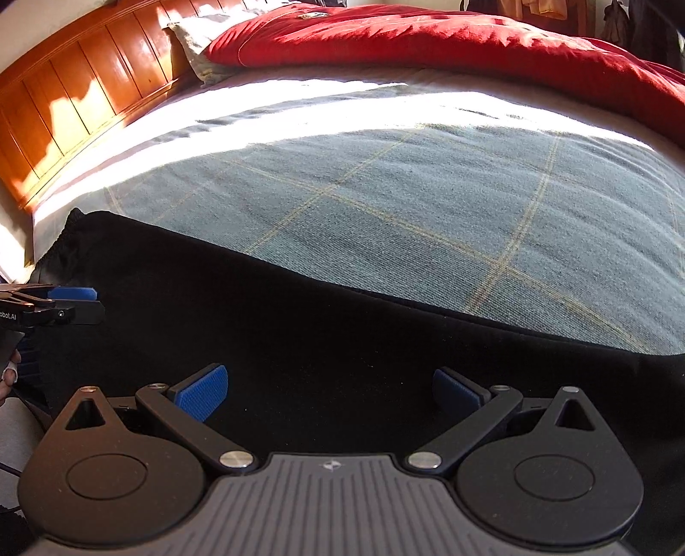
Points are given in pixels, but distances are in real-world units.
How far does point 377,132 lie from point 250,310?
26.6cm

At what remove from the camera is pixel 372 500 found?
0.154 feet

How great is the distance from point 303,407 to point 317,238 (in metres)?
0.130

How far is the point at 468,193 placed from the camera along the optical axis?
23.7 centimetres

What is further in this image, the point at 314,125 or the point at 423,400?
the point at 314,125

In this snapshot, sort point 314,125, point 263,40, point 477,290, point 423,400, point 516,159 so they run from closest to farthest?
1. point 423,400
2. point 477,290
3. point 516,159
4. point 314,125
5. point 263,40

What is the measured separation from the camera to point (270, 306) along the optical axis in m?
0.196

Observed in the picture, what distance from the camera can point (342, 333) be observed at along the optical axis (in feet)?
0.576

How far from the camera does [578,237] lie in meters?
0.185

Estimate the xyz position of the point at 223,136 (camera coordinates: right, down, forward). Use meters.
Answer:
(-0.175, -0.254, 0.445)

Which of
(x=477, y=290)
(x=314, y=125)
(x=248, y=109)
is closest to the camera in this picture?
(x=477, y=290)

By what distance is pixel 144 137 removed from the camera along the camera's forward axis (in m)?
0.613

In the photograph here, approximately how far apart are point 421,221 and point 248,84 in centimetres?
73.0

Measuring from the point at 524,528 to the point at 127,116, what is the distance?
1374mm

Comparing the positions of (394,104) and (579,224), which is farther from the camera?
(394,104)

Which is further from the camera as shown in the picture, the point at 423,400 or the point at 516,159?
the point at 516,159

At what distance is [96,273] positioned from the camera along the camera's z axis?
11.05 inches

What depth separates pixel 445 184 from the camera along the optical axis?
0.249 meters

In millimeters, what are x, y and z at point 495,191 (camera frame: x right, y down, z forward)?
(135, -87, 233)

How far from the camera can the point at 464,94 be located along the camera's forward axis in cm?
39.2

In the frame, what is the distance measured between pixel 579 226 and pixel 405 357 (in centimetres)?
18.0

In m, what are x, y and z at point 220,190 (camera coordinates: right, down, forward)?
(-0.123, -0.115, 0.324)

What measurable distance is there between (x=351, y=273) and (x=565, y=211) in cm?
18.6
